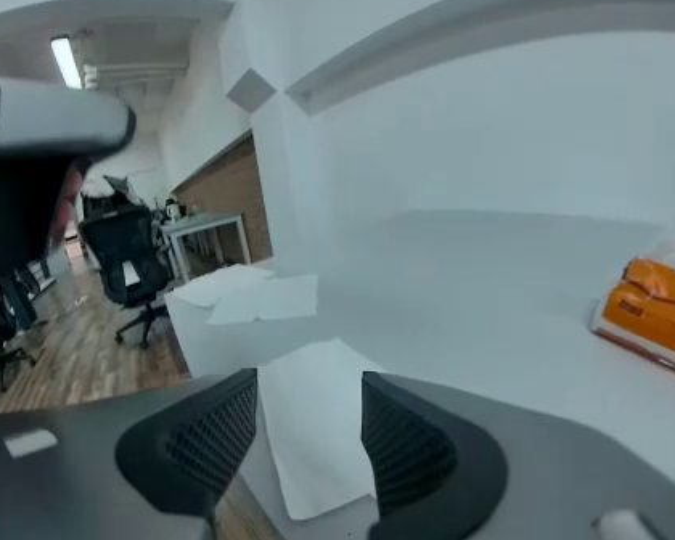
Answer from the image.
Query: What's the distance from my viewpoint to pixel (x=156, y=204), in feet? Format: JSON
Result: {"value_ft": 17.3}
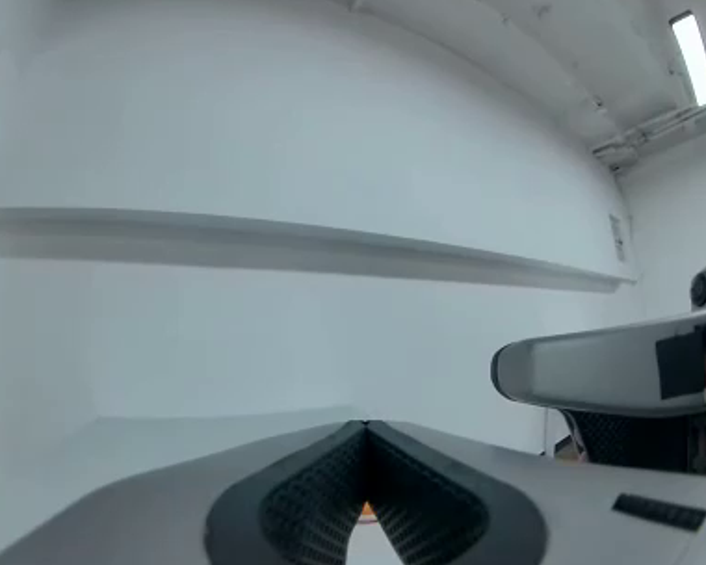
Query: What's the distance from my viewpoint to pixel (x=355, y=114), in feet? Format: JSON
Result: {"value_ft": 4.2}
